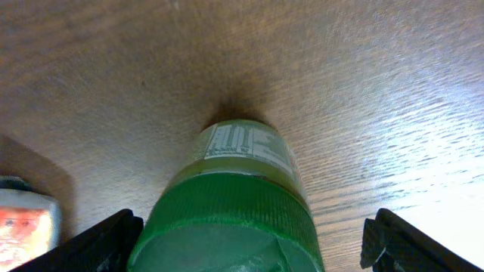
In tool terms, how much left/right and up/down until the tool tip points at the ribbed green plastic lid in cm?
0 centimetres left, 2 centimetres up.
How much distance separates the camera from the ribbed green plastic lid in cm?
7 centimetres.
